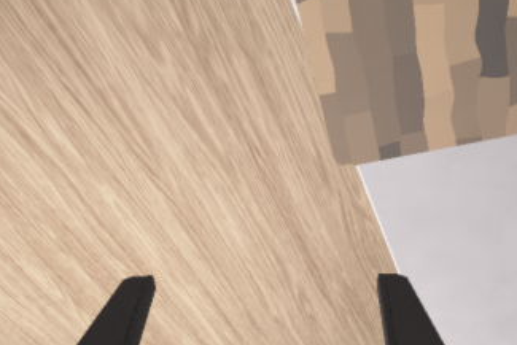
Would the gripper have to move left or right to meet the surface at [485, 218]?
Right
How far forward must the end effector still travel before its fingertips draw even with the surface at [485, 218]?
27.8 cm
